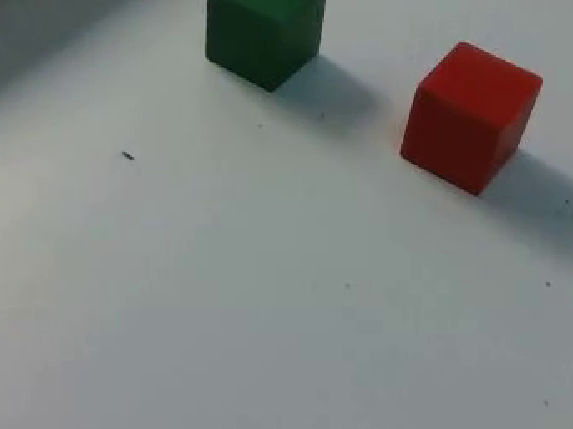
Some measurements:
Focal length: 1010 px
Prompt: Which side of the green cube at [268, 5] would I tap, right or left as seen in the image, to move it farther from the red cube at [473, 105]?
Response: right

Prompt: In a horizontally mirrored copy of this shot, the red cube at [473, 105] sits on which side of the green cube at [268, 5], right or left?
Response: left

